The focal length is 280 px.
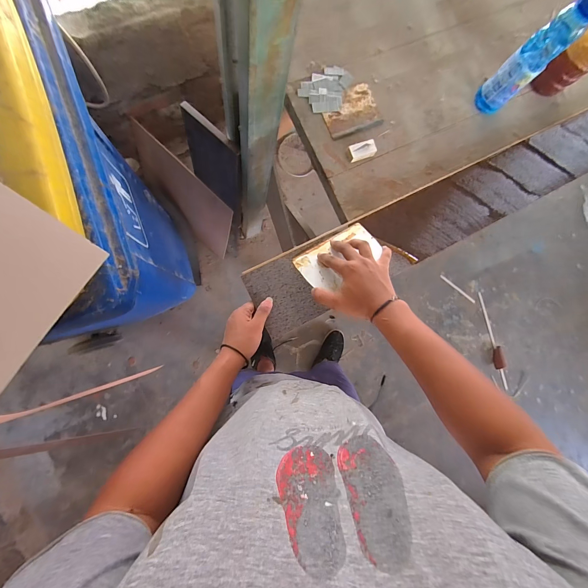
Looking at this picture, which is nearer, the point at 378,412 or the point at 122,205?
the point at 122,205

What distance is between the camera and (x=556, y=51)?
0.489m

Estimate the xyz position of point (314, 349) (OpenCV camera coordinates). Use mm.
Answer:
(99, 267, 1368)

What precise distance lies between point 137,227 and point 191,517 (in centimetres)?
69.4

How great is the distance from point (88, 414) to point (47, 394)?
19.4 cm

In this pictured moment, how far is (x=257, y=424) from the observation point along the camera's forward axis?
0.317m

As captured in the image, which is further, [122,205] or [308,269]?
[122,205]

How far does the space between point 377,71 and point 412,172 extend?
0.228 m

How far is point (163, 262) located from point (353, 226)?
60.5 cm

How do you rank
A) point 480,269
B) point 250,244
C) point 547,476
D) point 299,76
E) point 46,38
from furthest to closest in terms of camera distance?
point 480,269
point 250,244
point 299,76
point 46,38
point 547,476

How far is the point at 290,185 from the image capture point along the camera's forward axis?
137.8 centimetres

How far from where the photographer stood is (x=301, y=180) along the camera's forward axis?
1353 mm

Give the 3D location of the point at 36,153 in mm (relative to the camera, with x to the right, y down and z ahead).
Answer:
(-267, -146, 293)

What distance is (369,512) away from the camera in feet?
0.665

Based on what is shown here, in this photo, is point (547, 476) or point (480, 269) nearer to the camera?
point (547, 476)

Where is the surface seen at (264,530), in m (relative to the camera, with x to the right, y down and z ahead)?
(-0.019, 0.154, 0.184)

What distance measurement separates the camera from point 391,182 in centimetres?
58.0

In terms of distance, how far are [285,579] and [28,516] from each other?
5.484 ft

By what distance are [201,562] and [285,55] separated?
0.569 m

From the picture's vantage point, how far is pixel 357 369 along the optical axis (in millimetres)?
1389

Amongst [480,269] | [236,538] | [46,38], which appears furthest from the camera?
[480,269]

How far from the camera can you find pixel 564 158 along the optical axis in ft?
2.100

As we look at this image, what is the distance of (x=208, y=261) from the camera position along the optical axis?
1308mm
